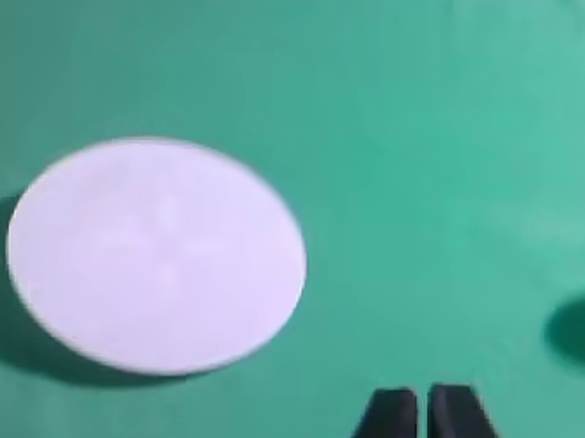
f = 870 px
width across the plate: 12 cm.
